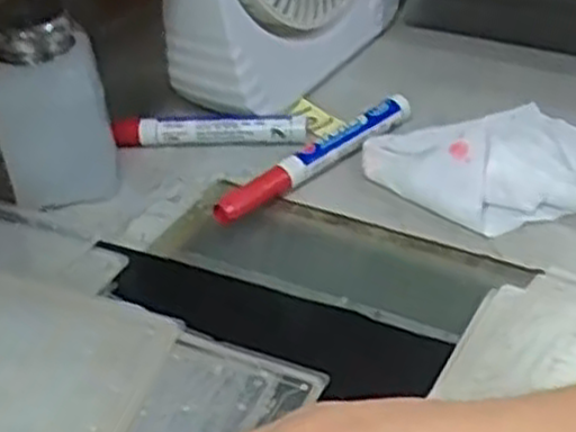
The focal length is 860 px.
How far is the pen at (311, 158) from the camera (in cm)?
47.2
